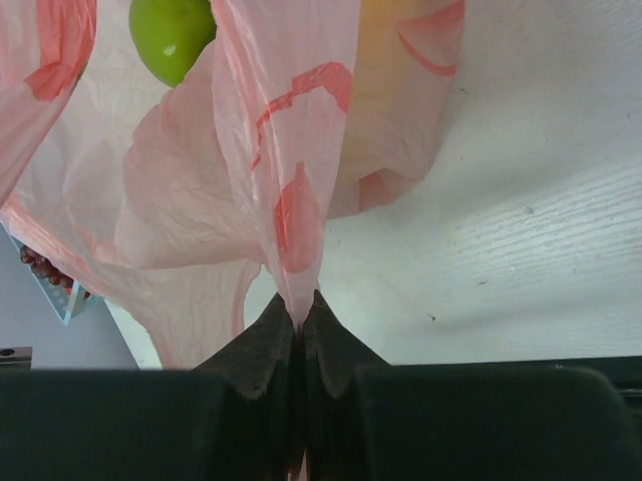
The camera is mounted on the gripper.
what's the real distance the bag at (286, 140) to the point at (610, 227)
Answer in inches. 7.3 inches
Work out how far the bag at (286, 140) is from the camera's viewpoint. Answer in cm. 12.3 centimetres
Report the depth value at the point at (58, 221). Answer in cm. 24.7 centimetres
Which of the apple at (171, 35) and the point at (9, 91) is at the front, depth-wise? the point at (9, 91)
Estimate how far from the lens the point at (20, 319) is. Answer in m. 0.710 metres
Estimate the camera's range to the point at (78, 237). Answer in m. 0.246 metres
